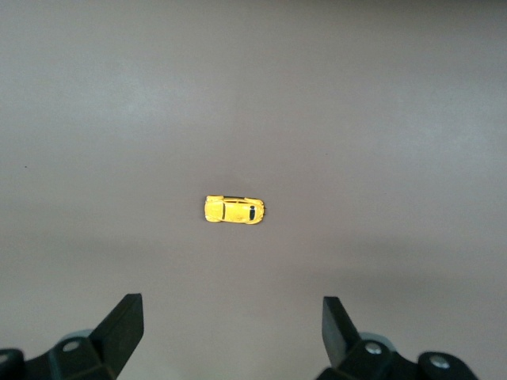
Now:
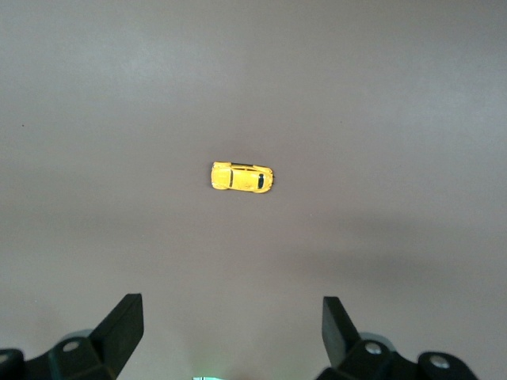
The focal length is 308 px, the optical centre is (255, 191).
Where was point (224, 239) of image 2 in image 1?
[219, 270]
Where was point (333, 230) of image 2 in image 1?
[325, 258]
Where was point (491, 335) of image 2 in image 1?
[491, 360]
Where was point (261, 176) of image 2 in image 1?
[252, 207]
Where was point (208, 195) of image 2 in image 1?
[202, 228]
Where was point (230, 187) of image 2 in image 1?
[223, 219]
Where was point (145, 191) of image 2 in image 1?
[141, 225]
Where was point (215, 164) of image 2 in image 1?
[208, 197]
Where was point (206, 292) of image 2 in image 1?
[202, 324]
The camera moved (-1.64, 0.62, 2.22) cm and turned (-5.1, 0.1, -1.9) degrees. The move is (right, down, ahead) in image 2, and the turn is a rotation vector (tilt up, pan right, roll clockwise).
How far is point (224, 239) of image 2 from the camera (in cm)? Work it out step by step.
Match in image 1: (219, 270)
Lens distortion: small
Corrected for the turn = (219, 270) rotated by (5.1, -0.1, 1.9) degrees = (217, 240)
Shift in x = 217 - 224 = -7 px, too small to triangulate
Depth ≈ 57.2 cm
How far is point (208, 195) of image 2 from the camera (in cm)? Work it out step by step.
Match in image 1: (202, 228)
Lens distortion: small
Corrected for the turn = (202, 228) rotated by (5.1, -0.1, 1.9) degrees = (201, 199)
Shift in x = 201 - 208 = -7 px, too small to triangulate
Depth ≈ 55.6 cm
